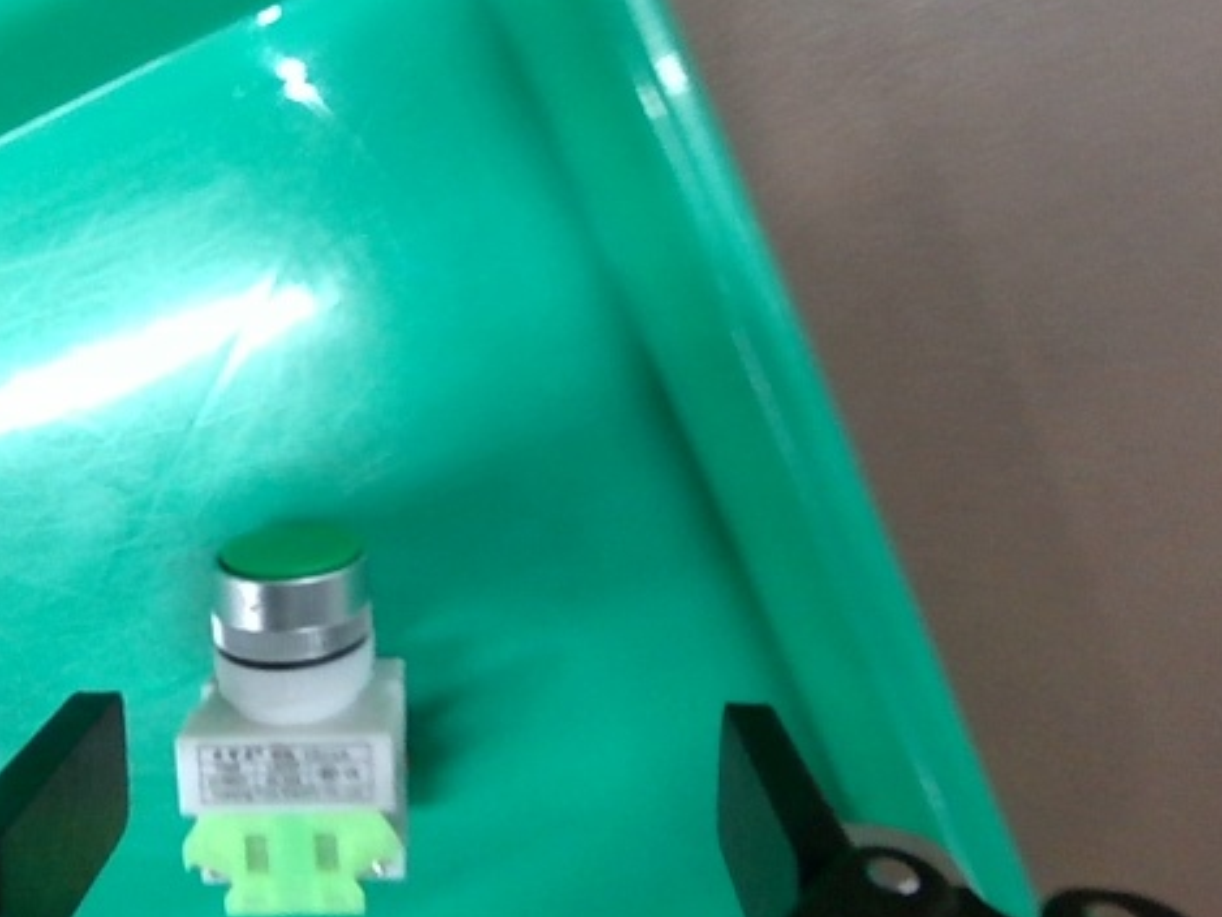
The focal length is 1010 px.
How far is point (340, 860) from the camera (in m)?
0.17
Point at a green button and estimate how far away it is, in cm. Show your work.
Pixel: (285, 550)
Edge pixels: (219, 558), (359, 544)
Apparent span = √((359 − 219)² + (558 − 544)²) = 141 px
Actual span ≈ 2.5 cm
Depth = focal length × actual span / apparent span = 1010 × 2.5 / 141 = 17.9 cm
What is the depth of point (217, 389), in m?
0.19
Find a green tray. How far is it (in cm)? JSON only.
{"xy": [290, 183], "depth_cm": 18.4}
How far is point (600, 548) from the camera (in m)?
0.20
